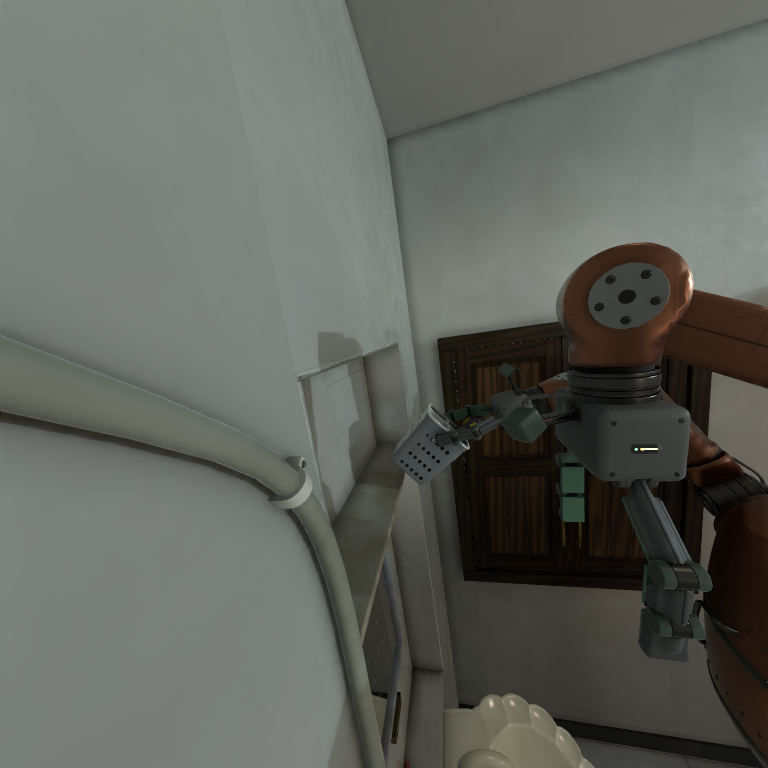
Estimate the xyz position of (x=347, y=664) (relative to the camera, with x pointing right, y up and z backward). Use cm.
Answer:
(-3.5, -26.9, -26.4)

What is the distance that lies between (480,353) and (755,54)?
111.5 cm

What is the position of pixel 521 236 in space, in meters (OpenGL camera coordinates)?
(0.499, 0.535, -0.996)

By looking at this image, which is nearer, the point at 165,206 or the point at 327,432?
the point at 165,206

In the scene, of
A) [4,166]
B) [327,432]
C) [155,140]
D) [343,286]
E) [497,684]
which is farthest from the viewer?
[497,684]

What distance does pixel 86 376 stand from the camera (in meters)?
0.087

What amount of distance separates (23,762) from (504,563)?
59.37 inches

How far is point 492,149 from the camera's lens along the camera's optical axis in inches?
37.85

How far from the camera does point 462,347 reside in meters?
1.076

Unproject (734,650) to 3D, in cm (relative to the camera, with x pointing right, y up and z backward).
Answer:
(67.0, -51.0, -52.5)

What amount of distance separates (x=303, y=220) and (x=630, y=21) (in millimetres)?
1157

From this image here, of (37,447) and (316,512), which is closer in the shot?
(37,447)

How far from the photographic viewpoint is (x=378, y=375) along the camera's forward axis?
81.6 centimetres

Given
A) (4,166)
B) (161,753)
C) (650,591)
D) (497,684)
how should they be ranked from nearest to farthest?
(4,166) < (161,753) < (650,591) < (497,684)

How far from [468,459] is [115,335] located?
1.218 meters

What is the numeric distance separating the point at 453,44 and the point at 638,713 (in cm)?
268.3

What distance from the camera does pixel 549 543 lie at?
3.902 feet

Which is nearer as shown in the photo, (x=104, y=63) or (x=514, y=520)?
(x=104, y=63)

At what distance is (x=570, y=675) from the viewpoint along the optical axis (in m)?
1.314

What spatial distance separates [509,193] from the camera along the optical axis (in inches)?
38.47

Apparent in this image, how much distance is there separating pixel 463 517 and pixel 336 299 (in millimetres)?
1190

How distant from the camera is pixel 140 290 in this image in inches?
4.83

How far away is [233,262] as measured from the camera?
181mm
